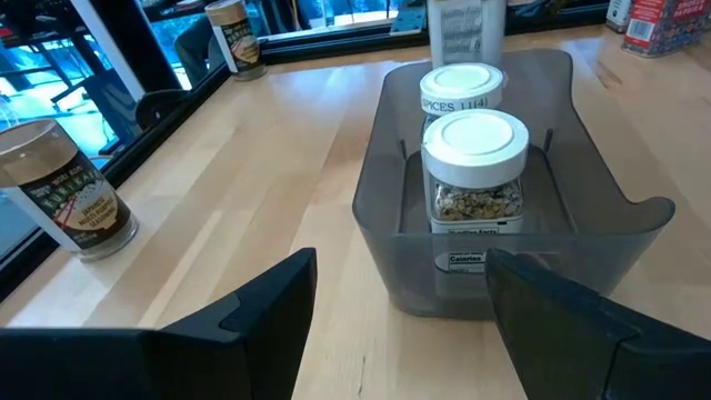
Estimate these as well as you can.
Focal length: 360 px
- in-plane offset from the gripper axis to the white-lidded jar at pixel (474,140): right: 4.0 centimetres, up: 2.8 centimetres
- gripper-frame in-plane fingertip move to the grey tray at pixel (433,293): right: 3.0 centimetres, down: 5.7 centimetres
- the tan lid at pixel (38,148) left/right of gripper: left
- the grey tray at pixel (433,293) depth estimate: 19.5 centimetres
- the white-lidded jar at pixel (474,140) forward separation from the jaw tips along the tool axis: 5.8 centimetres
